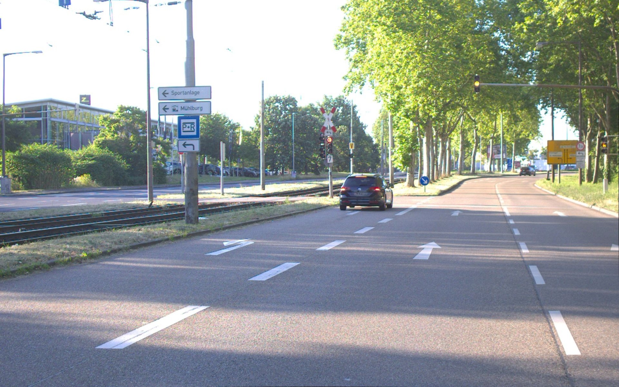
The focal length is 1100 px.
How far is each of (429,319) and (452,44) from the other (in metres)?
65.1

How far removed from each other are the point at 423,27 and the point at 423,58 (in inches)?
80.8

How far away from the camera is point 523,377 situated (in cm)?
824

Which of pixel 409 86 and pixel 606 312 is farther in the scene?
pixel 409 86

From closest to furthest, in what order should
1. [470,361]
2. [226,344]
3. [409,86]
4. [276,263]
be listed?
[470,361] < [226,344] < [276,263] < [409,86]

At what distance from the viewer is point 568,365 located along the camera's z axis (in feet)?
28.8

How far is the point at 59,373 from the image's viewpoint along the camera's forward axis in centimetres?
822

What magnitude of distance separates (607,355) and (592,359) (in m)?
0.19

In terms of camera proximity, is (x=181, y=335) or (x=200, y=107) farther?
(x=200, y=107)

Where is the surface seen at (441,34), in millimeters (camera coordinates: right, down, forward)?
(9103, -10497, 75233)

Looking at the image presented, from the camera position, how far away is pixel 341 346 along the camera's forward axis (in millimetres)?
9614

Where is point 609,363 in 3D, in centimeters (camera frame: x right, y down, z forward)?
(241, 137, 880)

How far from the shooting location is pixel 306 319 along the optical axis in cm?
1127

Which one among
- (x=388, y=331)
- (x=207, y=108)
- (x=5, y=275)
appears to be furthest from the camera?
(x=207, y=108)

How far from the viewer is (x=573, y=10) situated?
224 ft

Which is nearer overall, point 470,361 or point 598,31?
point 470,361

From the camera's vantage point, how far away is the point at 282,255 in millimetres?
19818

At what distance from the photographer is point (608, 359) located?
9.00 m

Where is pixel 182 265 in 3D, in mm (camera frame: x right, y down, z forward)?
(-1999, 1197, 17632)

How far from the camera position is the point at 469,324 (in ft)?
36.3

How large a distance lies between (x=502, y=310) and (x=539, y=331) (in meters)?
1.81

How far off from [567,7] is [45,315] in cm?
5792

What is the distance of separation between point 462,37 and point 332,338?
68811 mm
